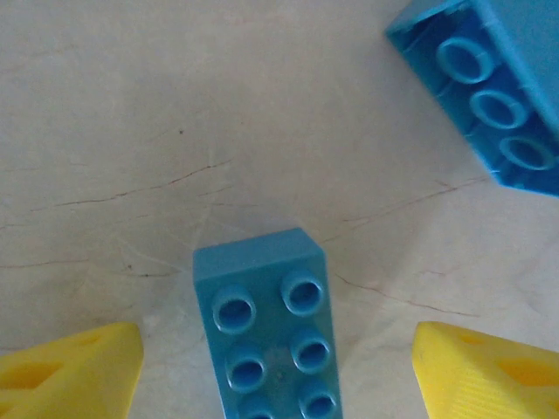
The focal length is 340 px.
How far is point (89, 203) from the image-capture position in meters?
0.085

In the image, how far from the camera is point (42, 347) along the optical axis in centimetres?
7.4

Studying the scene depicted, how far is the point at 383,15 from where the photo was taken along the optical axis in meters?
0.089

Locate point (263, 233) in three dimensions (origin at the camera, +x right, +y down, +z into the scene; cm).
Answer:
(-0.3, 0.6, 9.7)

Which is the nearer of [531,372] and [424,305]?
[531,372]

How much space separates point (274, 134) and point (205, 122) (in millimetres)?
18

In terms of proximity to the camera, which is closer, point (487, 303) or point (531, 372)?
point (531, 372)

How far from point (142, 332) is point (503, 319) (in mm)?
126

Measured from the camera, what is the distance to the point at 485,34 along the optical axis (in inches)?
2.90

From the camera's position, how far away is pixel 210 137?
0.287ft

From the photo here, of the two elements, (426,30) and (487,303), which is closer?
(426,30)

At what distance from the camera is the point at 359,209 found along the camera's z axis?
0.334ft

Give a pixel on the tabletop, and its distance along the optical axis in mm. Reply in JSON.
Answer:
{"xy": [131, 131], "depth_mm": 83}

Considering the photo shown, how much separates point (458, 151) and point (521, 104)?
1.09 inches

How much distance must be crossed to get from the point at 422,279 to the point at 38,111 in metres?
0.118

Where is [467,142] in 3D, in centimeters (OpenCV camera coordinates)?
(5.9, -2.1, 10.5)

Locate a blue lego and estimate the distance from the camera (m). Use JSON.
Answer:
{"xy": [266, 333], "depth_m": 0.081}

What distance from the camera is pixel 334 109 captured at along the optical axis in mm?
93

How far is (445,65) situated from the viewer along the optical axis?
0.277 feet
